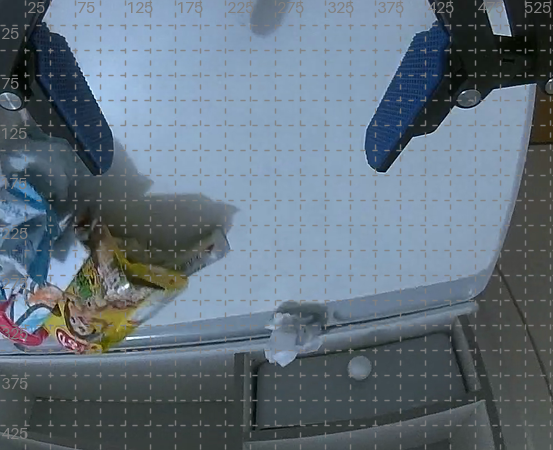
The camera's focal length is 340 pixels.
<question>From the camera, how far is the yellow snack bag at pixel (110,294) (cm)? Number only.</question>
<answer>19</answer>
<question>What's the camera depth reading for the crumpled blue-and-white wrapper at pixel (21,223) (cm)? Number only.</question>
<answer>18</answer>
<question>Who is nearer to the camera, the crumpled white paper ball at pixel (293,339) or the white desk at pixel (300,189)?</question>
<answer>white desk</answer>
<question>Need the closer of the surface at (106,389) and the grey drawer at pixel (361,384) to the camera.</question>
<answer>grey drawer at pixel (361,384)</answer>
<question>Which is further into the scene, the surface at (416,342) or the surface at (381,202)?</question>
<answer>surface at (416,342)</answer>
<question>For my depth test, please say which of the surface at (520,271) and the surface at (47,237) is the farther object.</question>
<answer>surface at (520,271)</answer>
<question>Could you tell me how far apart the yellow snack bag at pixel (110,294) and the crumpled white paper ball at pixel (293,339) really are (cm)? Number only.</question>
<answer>16</answer>
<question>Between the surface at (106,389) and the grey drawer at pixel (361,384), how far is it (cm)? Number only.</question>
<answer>38</answer>
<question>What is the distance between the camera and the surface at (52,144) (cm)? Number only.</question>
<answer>17</answer>
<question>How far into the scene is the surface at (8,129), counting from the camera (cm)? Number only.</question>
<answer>18</answer>
